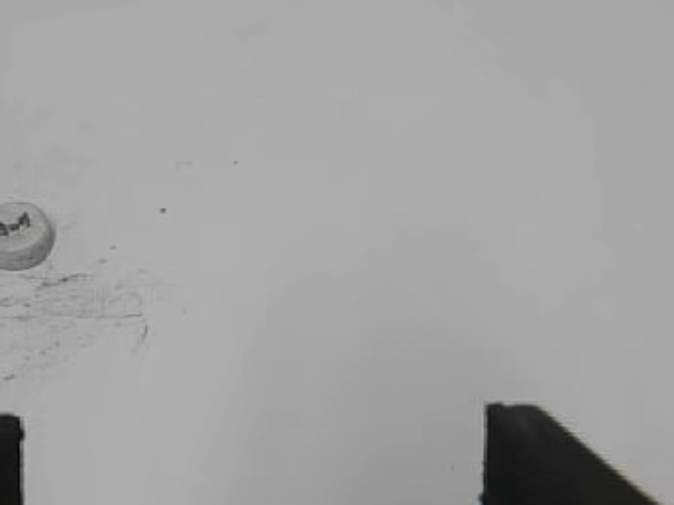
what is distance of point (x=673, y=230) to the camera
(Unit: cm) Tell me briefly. 47.7 centimeters or so.
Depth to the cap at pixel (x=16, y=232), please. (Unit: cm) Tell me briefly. Roughly 40.9 centimeters.
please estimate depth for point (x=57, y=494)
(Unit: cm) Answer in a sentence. Point (x=57, y=494) sits about 35.6 centimeters away.
